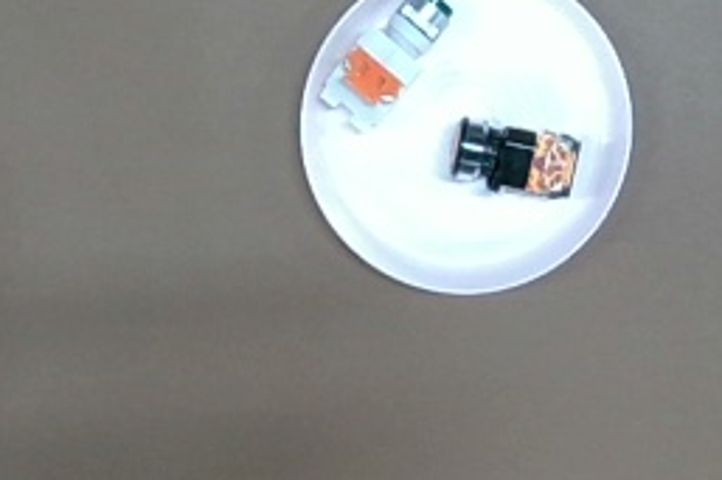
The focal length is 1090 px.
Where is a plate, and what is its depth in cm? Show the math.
Position in the image: (521, 60)
Edges: (302, 127), (630, 127)
Size in pixels = 630 - 302 = 328 px
Real size ≈ 18.5 cm
Distance = focal length × real size / size in pixels = 1090 × 18.5 / 328 = 61.5 cm
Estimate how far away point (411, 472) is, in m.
0.653
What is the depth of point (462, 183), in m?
0.625
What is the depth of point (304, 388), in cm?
64.8
